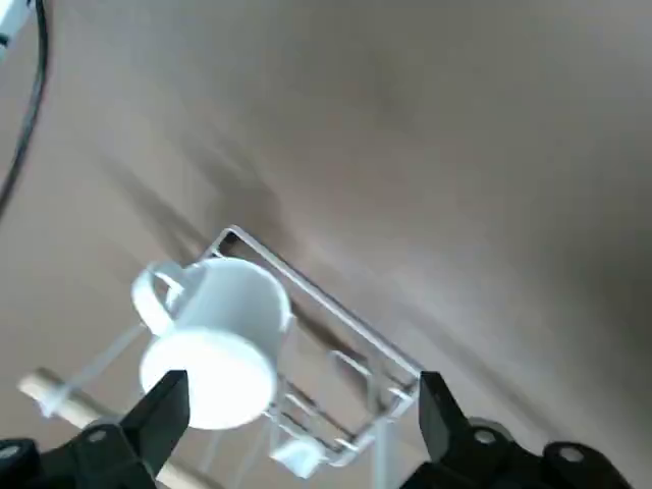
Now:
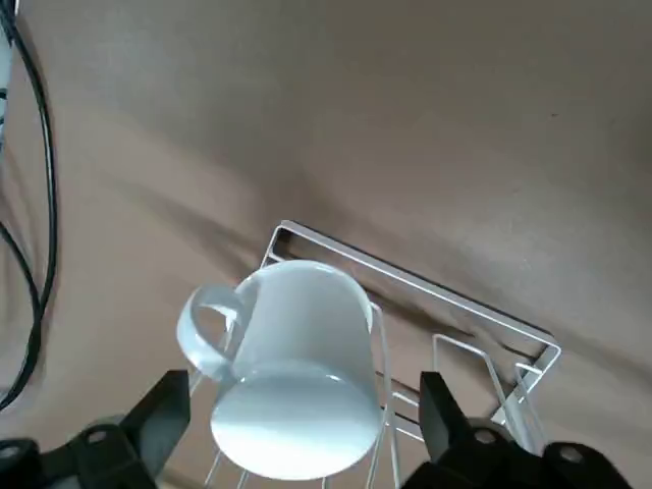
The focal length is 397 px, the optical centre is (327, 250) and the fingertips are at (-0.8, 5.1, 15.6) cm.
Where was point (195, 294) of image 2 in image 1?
[154, 265]
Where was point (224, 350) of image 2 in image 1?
[169, 312]
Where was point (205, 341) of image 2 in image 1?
[157, 300]
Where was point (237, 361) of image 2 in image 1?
[178, 322]
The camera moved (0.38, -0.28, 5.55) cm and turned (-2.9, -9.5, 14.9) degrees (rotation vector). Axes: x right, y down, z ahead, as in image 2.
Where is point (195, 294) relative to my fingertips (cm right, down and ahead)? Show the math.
Match in image 1: (154, 265)
Lens distortion: small
Corrected for the turn = (154, 265) rotated by (2.9, 9.5, -14.9) degrees = (234, 278)
Shift in x = 234 − 195 = 39 px
Pixels from centre = 234 − 327 = -93 px
Depth = (focal length × move right − pixels from centre × move ahead) ÷ shift = (397 × 0.38 − (-93) × 5.55) ÷ 39 = (150.86 − (-516.15)) ÷ 39 = 667.01 ÷ 39 = 17.1 cm
Right of the camera = (x − centre x) × depth ÷ focal length = (195 − 327) × 17.1 ÷ 397 = -5.7 cm
Down from the camera = (y − centre y) × depth ÷ focal length = (294 − 250) × 17.1 ÷ 397 = 1.9 cm
From the fingertips = (right, down, depth) − fingertips = (-5.7, 1.9, 17.1) − (-0.8, 5.1, 15.6) = (-4.9, -3.2, 1.5) cm
Between the fingers? no
